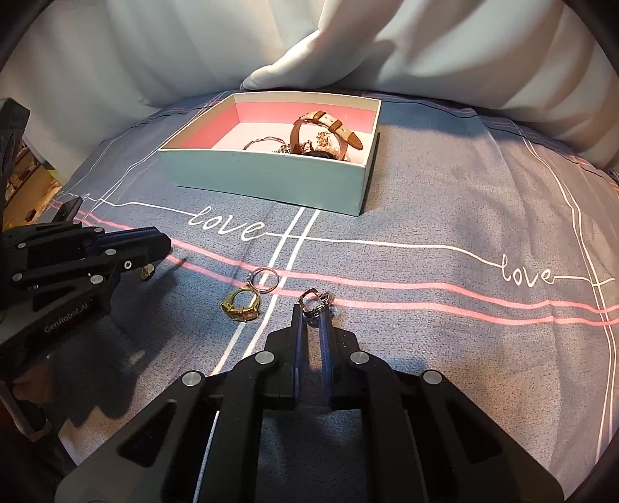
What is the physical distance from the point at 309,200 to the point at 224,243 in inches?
2.92

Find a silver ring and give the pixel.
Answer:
(315, 301)

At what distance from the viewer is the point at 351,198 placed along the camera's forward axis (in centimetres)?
17.1

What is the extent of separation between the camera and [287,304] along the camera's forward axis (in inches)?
5.57

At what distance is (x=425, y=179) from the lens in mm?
195

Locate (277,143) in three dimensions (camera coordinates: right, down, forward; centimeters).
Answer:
(-3.7, -12.6, 26.0)

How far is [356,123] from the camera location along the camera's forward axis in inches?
10.14

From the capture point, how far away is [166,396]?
0.052 metres

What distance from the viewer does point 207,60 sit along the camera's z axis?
35.5 centimetres

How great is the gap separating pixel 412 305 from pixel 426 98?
1.199 ft

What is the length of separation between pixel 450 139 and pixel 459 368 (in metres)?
0.263

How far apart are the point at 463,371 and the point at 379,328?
0.057 metres

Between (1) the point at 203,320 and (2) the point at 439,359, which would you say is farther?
(1) the point at 203,320

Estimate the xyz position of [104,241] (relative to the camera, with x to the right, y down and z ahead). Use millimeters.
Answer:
(-124, -6, 105)

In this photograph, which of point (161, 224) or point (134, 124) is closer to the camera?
point (161, 224)

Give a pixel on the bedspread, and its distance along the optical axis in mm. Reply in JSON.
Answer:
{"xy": [445, 201], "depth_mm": 175}

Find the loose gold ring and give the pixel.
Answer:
[241, 304]

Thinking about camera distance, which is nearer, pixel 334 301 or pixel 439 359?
pixel 439 359

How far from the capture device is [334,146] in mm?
246

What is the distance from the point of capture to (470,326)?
11.2cm

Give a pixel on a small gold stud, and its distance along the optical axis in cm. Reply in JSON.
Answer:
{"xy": [146, 274], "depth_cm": 15.4}
